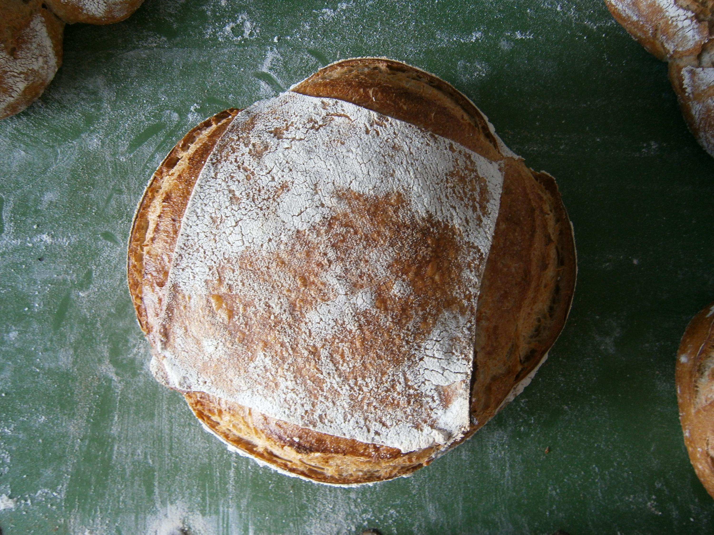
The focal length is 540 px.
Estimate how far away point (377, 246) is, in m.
0.295
